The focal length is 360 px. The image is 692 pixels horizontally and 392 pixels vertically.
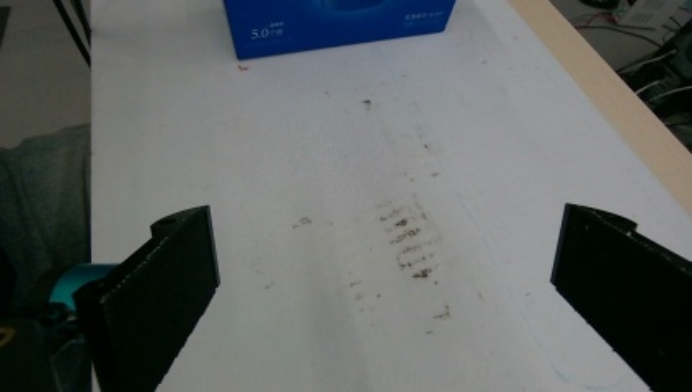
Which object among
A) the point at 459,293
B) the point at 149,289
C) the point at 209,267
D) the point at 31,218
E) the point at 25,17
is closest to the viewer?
the point at 149,289

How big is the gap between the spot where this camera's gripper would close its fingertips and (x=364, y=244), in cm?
18.0

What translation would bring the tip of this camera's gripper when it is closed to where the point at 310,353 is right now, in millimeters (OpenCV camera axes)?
(-33, 104, 136)

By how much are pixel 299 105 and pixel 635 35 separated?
217.5 centimetres

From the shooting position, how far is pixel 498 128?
1.172ft

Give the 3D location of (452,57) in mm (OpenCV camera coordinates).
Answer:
(122, -156, 402)

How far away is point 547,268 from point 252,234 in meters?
0.24

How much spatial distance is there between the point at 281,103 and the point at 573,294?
1.020 feet

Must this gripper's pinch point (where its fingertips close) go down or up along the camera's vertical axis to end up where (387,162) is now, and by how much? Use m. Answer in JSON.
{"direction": "up", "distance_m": 0.037}

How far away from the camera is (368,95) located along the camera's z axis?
36.4cm

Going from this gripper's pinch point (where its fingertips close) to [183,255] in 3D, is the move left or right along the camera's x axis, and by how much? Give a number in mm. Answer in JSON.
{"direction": "left", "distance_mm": 46}

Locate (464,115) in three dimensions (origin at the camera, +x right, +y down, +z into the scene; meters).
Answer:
(0.121, -0.082, 0.361)

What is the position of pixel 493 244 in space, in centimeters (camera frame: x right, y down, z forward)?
(12.5, 4.1, 29.8)

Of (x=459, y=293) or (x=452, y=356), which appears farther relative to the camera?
(x=459, y=293)

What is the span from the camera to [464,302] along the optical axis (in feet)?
0.90

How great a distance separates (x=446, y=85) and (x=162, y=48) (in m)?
0.31

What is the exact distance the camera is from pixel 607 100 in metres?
0.39

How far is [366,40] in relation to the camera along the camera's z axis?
39.7 cm

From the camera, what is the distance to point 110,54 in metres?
0.37

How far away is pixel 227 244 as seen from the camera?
280 mm

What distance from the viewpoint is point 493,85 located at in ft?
1.26

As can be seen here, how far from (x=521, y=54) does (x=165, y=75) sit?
396mm

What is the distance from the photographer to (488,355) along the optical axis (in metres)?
0.26

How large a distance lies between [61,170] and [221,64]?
8.21 inches

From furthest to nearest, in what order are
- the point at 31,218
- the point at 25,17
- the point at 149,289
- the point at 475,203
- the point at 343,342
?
1. the point at 25,17
2. the point at 31,218
3. the point at 475,203
4. the point at 343,342
5. the point at 149,289

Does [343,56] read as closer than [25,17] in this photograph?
Yes

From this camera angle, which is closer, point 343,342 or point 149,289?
point 149,289
